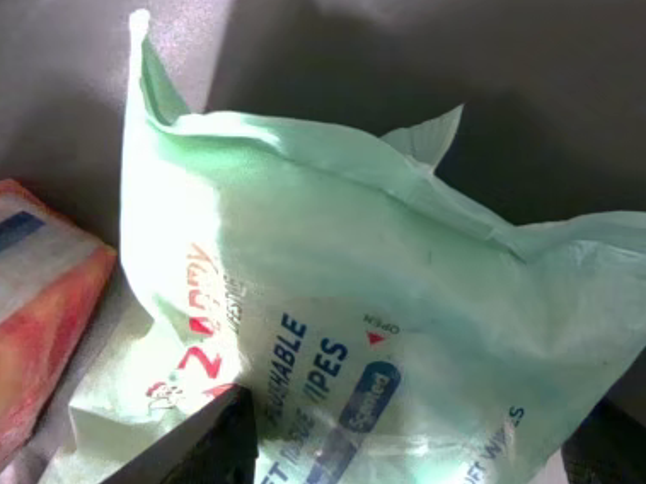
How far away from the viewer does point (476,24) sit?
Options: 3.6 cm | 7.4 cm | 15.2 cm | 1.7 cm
7.4 cm
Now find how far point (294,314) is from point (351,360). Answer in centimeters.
1.0 cm
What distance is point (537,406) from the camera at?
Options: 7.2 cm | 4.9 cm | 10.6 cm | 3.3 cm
7.2 cm
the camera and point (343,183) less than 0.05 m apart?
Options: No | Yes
No
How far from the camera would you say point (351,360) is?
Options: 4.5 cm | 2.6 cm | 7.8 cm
7.8 cm
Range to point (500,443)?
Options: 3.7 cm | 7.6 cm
7.6 cm
